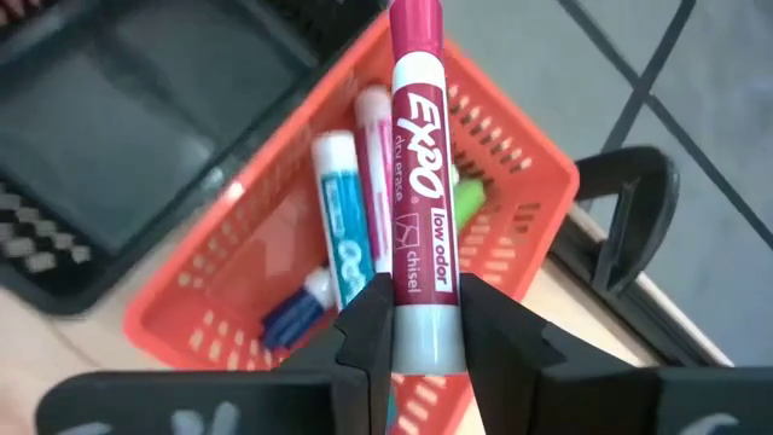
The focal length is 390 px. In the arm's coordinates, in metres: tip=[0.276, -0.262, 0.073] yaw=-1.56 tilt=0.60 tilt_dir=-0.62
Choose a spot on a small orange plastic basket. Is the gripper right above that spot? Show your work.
Small orange plastic basket: pixel (530, 157)
Going straight down, the gripper lands at: (425, 285)
Offset right in the picture ~ 0.077 m
Offset up in the picture ~ 0.055 m
Picture right, in the arm's axes = (cos(yaw), sin(yaw)) = (cos(-1.56), sin(-1.56)) = (0.011, -1.000)
Picture up, in the arm's axes = (-sin(yaw), cos(yaw)) = (1.000, 0.011)
Move = offset right * picture right + offset up * picture up = 0.077 * (0.011, -1.000) + 0.055 * (1.000, 0.011) = (0.056, -0.076) m
Target = tip + move = (0.276, -0.262) + (0.056, -0.076) = (0.332, -0.338) m
Length of the move = sqrt(0.056**2 + (-0.076)**2) = 0.094 m
Lined up (within 0.02 m)? 0.094 >= 0.02, so no
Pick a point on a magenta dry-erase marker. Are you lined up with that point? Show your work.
Magenta dry-erase marker: pixel (414, 181)
Going straight down, the gripper lands at: (425, 285)
Offset right in the picture ~ -0.007 m
Offset up in the picture ~ 0.027 m
Picture right, in the arm's axes = (cos(yaw), sin(yaw)) = (cos(-1.56), sin(-1.56)) = (0.011, -1.000)
Picture up, in the arm's axes = (-sin(yaw), cos(yaw)) = (1.000, 0.011)
Move = offset right * picture right + offset up * picture up = -0.007 * (0.011, -1.000) + 0.027 * (1.000, 0.011) = (0.027, 0.007) m
Target = tip + move = (0.276, -0.262) + (0.027, 0.007) = (0.303, -0.255) m
Length of the move = sqrt(0.027**2 + 0.007**2) = 0.028 m
Lined up (within 0.02 m)? 0.028 >= 0.02, so no
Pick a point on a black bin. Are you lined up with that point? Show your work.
Black bin: pixel (121, 109)
Going straight down, the gripper lands at: (425, 285)
Offset right in the picture ~ -0.095 m
Offset up in the picture ~ 0.068 m
Picture right, in the arm's axes = (cos(yaw), sin(yaw)) = (cos(-1.56), sin(-1.56)) = (0.011, -1.000)
Picture up, in the arm's axes = (-sin(yaw), cos(yaw)) = (1.000, 0.011)
Move = offset right * picture right + offset up * picture up = -0.095 * (0.011, -1.000) + 0.068 * (1.000, 0.011) = (0.067, 0.096) m
Target = tip + move = (0.276, -0.262) + (0.067, 0.096) = (0.343, -0.166) m
Length of the move = sqrt(0.067**2 + 0.096**2) = 0.117 m
Lined up (within 0.02 m)? 0.117 >= 0.02, so no
